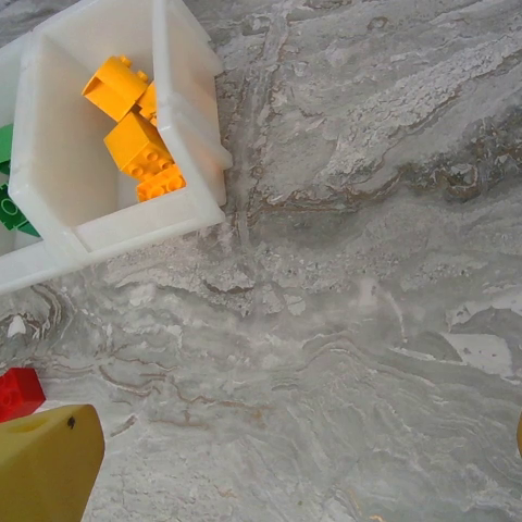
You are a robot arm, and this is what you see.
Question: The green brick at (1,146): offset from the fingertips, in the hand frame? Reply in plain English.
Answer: For the jaws to reach the green brick at (1,146), they need to travel 270 mm left, 6 mm up and 312 mm forward.

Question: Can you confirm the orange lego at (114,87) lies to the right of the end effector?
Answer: No.

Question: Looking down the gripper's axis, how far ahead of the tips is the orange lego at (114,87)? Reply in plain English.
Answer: Depth-wise, along the approach, the orange lego at (114,87) lies in front of the fingers by 268 mm.

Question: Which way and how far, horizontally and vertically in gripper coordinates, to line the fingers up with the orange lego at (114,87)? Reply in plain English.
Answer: Aligning the claw with the orange lego at (114,87) in the end effector's frame takes 142 mm left and 56 mm up.

